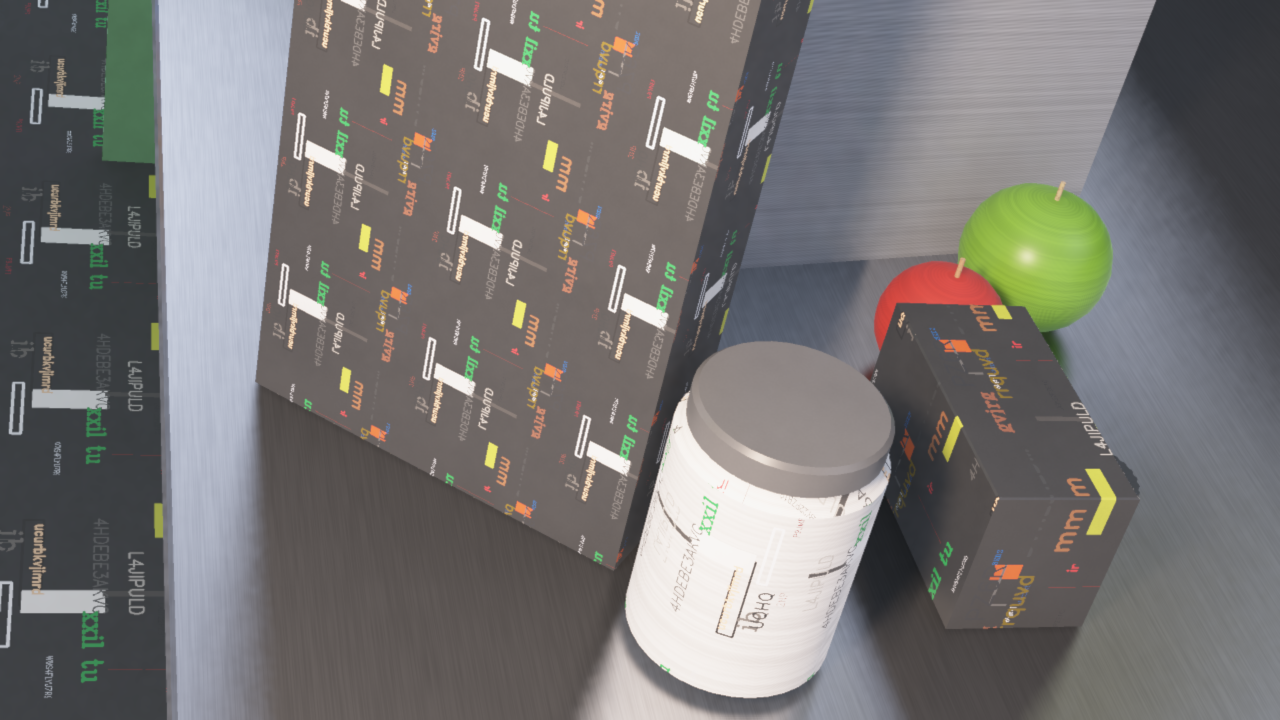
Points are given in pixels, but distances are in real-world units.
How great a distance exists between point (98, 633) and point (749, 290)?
1087 mm

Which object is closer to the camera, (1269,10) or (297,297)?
(297,297)

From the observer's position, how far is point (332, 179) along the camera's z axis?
80.4 centimetres

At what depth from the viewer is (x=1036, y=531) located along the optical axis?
2.677 ft

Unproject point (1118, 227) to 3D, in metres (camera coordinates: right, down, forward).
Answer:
(0.274, -0.076, 1.142)

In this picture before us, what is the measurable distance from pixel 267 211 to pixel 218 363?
0.412 feet

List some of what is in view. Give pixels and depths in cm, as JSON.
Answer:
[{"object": "jar", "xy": [759, 518], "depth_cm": 72.5}]

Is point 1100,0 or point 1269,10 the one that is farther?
point 1269,10

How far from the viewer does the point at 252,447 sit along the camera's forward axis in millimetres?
849

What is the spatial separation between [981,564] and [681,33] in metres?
0.267

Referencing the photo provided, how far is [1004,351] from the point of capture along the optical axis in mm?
883

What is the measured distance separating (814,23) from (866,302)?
0.516ft

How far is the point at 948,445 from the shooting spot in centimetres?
84.4

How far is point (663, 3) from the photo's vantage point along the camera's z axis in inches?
27.23

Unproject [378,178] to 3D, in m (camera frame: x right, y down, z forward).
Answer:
(-0.104, -0.072, 0.792)

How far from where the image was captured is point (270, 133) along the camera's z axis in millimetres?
1046

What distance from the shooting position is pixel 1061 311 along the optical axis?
1.001 meters

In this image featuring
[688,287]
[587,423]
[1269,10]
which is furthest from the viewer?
[1269,10]
